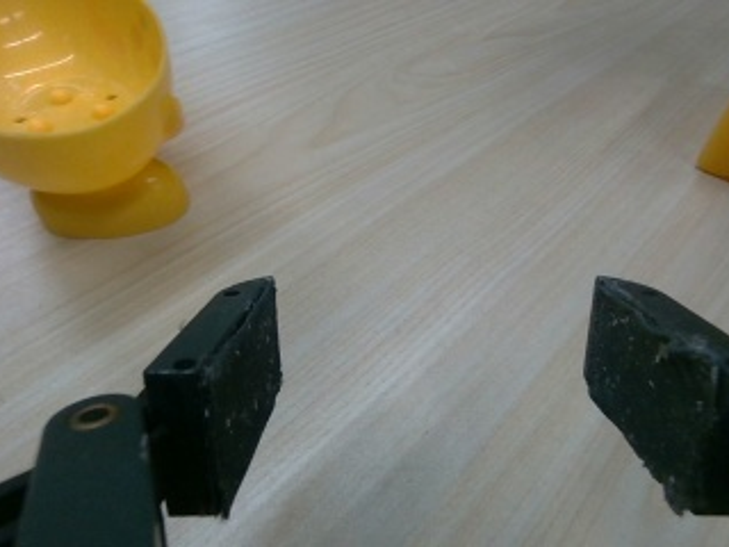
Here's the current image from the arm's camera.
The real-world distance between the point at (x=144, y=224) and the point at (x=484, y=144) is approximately 5.8 in.
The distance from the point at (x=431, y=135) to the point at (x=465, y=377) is 5.0 in.
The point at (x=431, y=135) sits 9.0 in from the camera.
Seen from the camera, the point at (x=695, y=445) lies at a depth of 2.6 in.
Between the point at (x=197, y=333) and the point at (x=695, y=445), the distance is 2.9 in.
